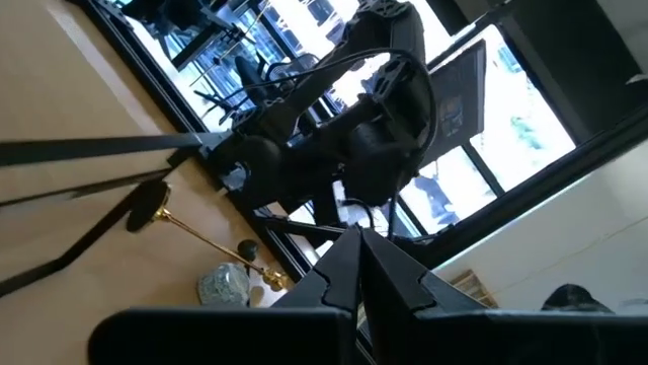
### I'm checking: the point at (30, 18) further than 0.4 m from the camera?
No

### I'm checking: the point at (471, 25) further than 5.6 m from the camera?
No

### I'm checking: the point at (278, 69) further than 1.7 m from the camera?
Yes

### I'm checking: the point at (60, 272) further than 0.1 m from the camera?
Yes

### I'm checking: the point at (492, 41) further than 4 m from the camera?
No

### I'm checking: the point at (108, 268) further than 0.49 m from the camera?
No

